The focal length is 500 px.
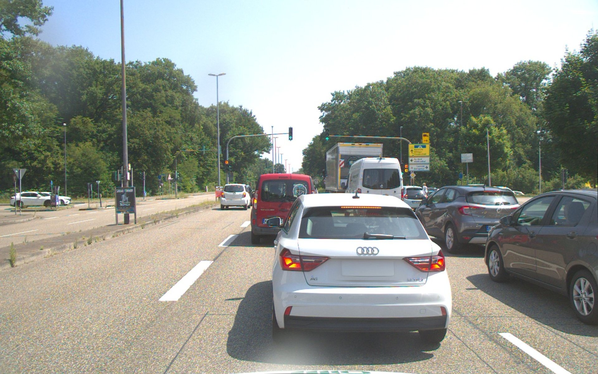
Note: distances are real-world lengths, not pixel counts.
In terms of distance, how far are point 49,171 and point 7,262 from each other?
2982 inches

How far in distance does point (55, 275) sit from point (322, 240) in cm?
572

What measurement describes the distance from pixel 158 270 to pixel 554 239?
6379mm

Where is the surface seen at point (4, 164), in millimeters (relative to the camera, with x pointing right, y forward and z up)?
(-41113, 68989, 2576)

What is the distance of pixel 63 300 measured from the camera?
6.59 meters

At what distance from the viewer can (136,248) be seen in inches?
468

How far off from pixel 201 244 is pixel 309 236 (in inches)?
344

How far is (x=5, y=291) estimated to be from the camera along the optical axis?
23.1 feet

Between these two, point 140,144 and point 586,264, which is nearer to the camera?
point 586,264

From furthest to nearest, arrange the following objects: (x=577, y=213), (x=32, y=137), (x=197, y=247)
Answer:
(x=32, y=137)
(x=197, y=247)
(x=577, y=213)

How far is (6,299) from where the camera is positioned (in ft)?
21.5

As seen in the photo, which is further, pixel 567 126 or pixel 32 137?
pixel 32 137

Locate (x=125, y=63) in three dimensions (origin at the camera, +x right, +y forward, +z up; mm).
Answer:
(-6284, 17756, 4054)

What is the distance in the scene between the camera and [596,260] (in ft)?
18.5

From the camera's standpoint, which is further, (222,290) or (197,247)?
(197,247)

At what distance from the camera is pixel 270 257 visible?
1078 centimetres

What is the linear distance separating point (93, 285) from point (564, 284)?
663 cm

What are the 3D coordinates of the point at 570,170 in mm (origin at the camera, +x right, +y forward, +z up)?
(13345, 25176, 666)

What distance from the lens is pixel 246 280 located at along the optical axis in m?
8.03

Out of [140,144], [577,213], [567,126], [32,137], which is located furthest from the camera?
[140,144]

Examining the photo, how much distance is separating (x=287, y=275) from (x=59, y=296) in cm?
397

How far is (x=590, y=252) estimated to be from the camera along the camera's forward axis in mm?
5818

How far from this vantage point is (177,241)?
44.7 ft
